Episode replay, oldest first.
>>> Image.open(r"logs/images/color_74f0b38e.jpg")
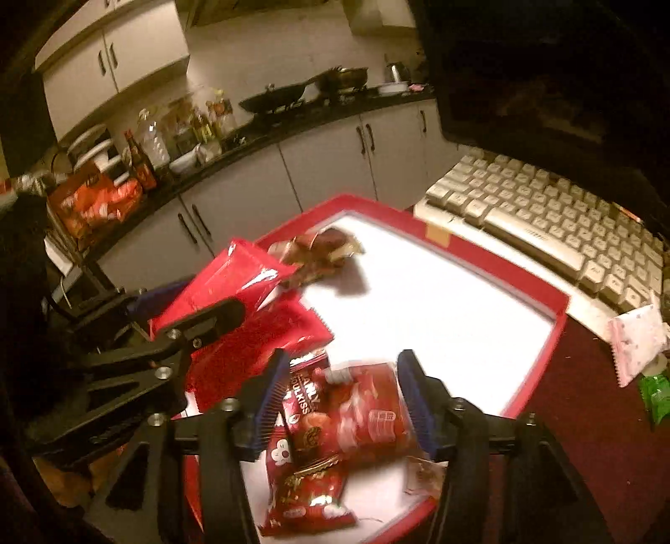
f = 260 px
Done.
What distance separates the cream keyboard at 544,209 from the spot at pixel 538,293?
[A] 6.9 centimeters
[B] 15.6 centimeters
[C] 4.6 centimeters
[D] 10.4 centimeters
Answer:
D
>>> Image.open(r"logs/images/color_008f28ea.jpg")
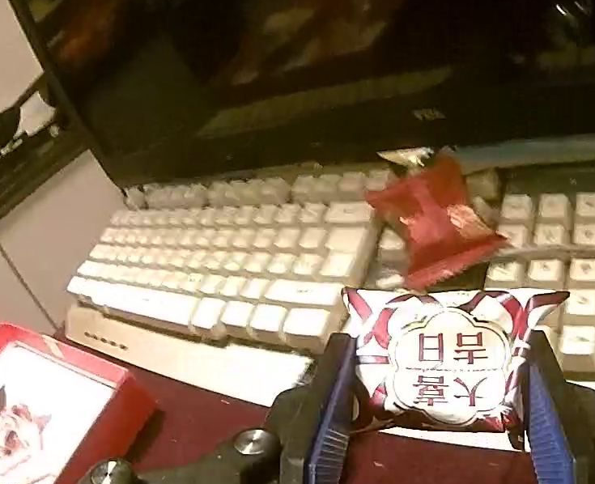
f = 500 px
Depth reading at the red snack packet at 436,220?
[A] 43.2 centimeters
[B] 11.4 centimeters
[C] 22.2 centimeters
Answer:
C
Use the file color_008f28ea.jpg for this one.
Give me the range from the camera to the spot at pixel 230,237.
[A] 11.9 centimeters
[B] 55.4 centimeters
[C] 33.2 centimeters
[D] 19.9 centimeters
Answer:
C
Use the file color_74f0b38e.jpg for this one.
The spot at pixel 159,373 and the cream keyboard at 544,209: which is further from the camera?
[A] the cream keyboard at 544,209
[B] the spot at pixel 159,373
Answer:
A
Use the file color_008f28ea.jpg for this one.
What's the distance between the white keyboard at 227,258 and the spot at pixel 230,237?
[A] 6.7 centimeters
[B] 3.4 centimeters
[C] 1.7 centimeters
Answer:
C
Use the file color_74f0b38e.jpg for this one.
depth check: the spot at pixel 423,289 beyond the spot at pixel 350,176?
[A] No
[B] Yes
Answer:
A
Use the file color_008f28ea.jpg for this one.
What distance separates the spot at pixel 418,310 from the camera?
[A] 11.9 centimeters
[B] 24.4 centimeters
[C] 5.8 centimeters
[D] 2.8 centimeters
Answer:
A
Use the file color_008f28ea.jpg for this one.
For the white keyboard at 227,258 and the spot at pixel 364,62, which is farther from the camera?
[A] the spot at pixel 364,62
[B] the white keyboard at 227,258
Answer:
B
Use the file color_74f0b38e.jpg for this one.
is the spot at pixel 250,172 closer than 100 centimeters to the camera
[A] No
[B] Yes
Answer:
B
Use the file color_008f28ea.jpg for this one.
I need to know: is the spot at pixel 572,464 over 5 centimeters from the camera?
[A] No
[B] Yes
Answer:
B
